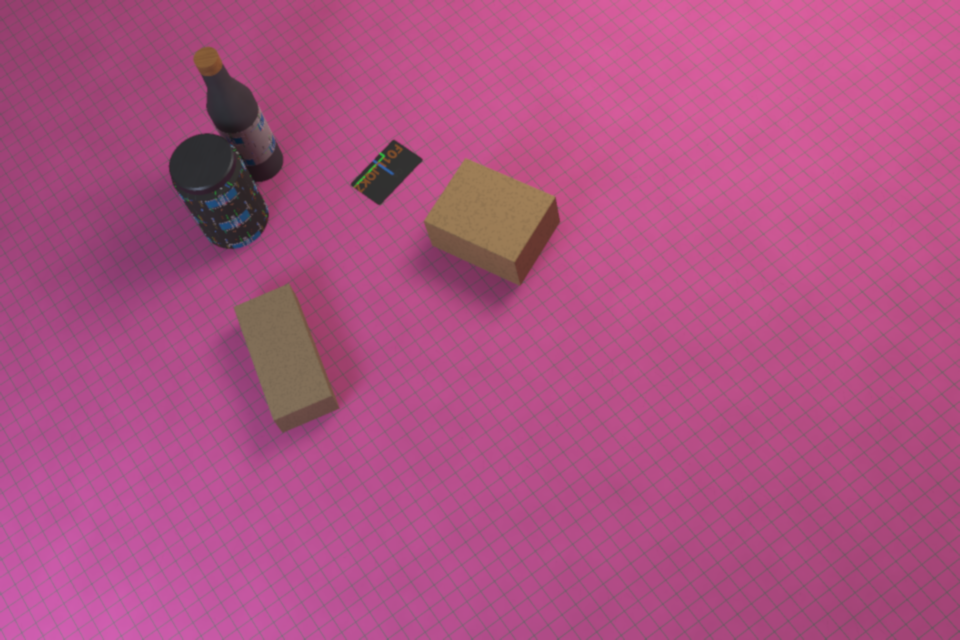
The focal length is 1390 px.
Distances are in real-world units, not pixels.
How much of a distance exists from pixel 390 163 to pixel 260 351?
0.31 metres

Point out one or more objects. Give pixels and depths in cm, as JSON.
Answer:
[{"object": "box", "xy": [492, 221], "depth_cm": 167.1}, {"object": "bottle", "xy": [238, 117], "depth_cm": 169.5}]

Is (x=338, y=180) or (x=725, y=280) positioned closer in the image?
(x=725, y=280)

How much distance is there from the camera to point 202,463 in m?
1.66

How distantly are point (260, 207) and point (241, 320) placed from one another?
0.16 metres

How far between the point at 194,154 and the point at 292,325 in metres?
0.24

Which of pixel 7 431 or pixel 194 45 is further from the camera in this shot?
pixel 194 45

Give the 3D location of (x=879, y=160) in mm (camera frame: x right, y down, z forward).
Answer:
(489, -195, 1701)

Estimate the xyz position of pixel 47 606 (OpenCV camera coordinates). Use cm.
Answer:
(-49.9, 33.0, 160.5)

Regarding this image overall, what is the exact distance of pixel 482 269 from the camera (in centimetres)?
171.5

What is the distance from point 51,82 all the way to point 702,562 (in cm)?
111.7

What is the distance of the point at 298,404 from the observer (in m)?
1.62

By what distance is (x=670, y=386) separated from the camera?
161.2 cm

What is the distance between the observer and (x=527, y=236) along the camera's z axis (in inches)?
65.14

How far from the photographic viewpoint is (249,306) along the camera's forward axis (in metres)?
1.69

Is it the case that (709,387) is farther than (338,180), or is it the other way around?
(338,180)

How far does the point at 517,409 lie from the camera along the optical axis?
162.7cm

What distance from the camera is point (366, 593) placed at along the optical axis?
1.56m
